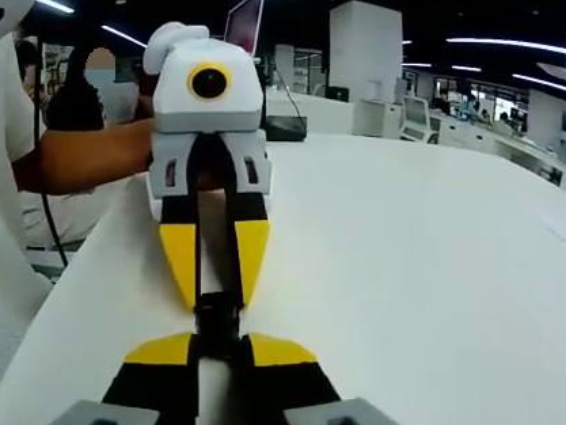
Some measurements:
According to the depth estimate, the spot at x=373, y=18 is 388.2 cm from the camera.
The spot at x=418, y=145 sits 68.2 cm from the camera.
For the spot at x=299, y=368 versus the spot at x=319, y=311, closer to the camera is the spot at x=299, y=368.
